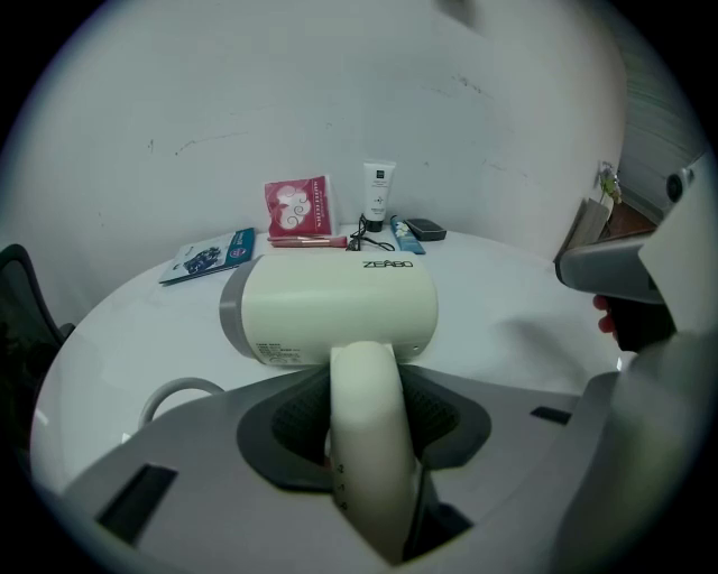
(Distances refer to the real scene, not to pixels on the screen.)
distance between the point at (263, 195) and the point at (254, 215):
0.041 m
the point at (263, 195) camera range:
0.246 m
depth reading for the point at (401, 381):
0.082 m
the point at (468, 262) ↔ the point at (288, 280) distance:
0.270 m
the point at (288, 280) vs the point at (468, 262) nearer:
the point at (288, 280)
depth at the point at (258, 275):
0.085 m
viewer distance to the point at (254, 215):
0.261 m
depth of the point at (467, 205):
0.338 m
